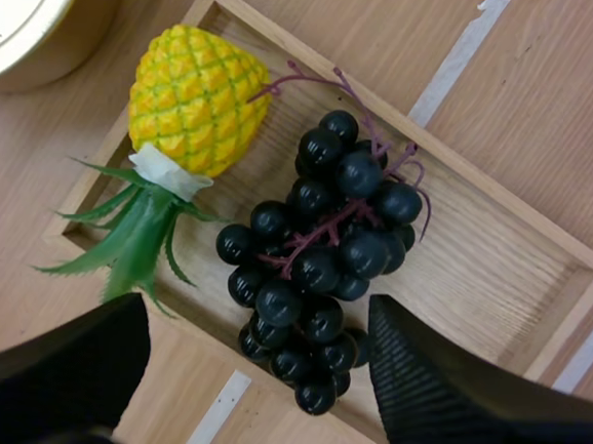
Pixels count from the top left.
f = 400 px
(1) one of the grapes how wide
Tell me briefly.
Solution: Maybe 20 millimetres.
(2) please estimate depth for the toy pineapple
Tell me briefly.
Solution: Estimated at 160 millimetres.
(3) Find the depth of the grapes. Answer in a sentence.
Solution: The camera is 172 millimetres from the grapes.
